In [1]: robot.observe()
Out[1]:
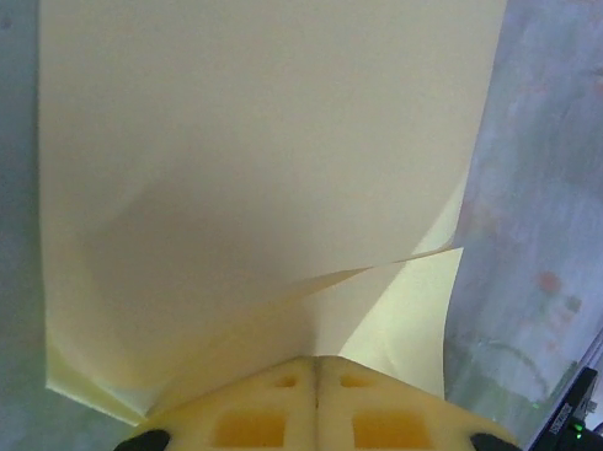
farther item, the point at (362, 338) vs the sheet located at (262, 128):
the point at (362, 338)
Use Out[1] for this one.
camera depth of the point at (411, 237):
4 inches
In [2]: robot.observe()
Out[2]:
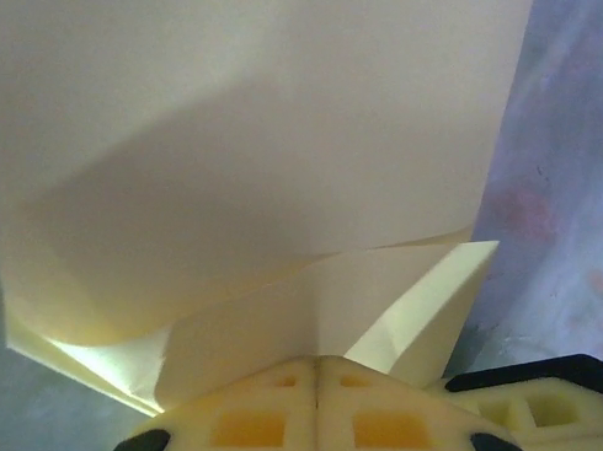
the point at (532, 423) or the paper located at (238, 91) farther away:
the point at (532, 423)
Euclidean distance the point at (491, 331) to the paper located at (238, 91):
5 inches
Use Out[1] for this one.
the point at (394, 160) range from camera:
4 inches
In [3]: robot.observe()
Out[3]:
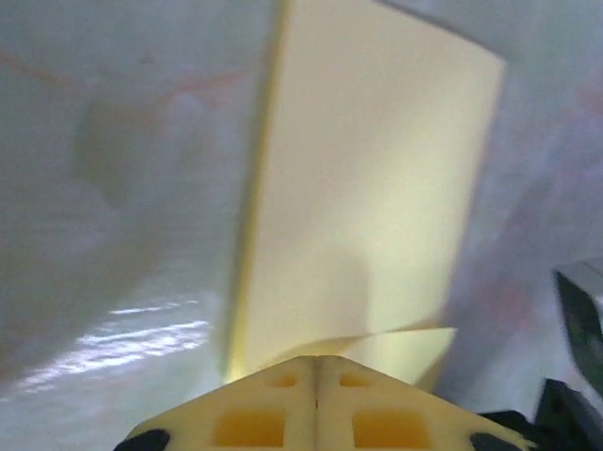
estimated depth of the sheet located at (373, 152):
6 inches
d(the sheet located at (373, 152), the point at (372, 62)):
1 inch
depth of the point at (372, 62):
5 inches
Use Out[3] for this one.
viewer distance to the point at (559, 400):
8 inches
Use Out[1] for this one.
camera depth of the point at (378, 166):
4 inches
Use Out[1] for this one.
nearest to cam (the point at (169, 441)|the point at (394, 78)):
the point at (169, 441)
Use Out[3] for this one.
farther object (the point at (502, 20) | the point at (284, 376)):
the point at (502, 20)
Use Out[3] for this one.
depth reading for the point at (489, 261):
8 inches
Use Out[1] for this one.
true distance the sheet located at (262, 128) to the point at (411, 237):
2 inches
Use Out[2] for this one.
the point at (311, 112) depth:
3 inches
